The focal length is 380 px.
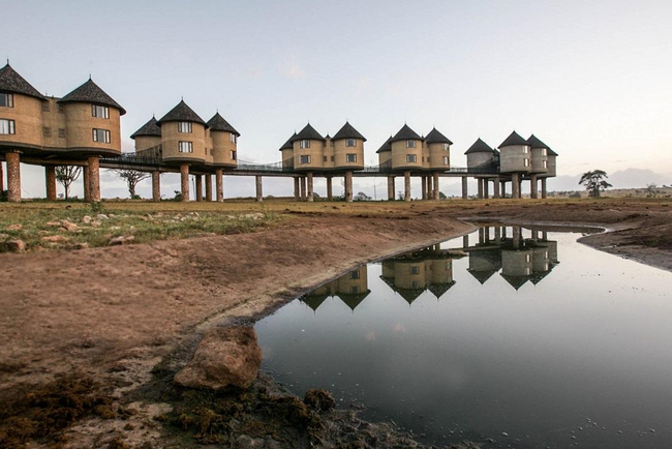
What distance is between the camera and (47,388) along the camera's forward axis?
5.61 metres

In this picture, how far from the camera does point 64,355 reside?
6.83 metres

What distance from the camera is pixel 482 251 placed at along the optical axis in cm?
2239

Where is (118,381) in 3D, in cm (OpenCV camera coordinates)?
(-346, 249, 617)

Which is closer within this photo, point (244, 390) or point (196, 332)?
point (244, 390)

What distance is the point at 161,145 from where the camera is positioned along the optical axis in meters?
50.6

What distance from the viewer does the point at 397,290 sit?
13515 millimetres

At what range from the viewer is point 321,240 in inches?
766

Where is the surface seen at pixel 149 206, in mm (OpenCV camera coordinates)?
(-18034, -1770, 37185)

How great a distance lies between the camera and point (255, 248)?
52.2 ft

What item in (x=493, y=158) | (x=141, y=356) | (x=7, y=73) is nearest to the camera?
(x=141, y=356)

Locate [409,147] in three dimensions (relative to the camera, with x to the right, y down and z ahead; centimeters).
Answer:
(1272, -1323, 6511)

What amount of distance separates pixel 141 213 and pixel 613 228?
36438 millimetres

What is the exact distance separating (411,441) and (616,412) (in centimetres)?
312

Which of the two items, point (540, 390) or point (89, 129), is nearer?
point (540, 390)

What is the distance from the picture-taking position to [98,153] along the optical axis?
136 feet

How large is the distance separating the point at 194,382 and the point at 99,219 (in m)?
16.6

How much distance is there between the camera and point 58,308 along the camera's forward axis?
8365 mm

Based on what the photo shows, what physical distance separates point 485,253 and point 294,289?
13123 mm

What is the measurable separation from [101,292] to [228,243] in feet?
20.6

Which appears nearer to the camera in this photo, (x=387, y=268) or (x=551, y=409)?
(x=551, y=409)

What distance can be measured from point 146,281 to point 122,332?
2969 millimetres

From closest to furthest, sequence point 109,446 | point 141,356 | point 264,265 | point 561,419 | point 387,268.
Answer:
point 109,446, point 561,419, point 141,356, point 264,265, point 387,268
